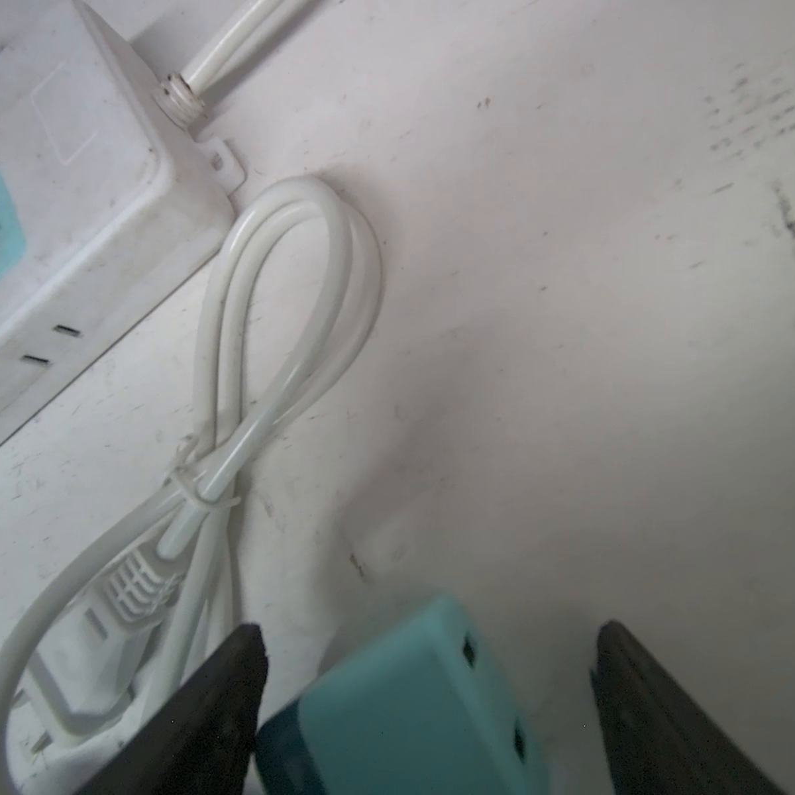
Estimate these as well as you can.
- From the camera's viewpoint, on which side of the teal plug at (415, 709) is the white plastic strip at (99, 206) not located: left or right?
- right
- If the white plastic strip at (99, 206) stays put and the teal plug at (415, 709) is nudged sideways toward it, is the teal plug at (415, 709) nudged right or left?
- left
